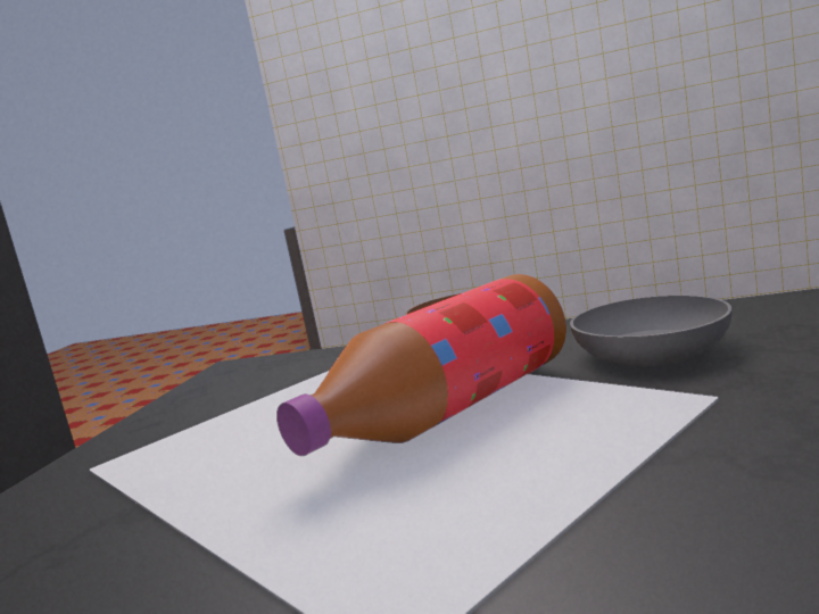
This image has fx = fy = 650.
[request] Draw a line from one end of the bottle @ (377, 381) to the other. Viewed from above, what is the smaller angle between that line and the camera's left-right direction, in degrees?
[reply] 44
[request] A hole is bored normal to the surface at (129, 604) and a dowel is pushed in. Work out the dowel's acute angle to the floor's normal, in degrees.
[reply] 0
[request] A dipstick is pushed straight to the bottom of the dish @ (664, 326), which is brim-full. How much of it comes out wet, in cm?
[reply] 2.3
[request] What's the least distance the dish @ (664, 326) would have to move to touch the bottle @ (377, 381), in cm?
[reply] 1.0
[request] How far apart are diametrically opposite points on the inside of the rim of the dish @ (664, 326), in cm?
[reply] 10.3
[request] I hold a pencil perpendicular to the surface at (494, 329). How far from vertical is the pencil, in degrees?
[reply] 63
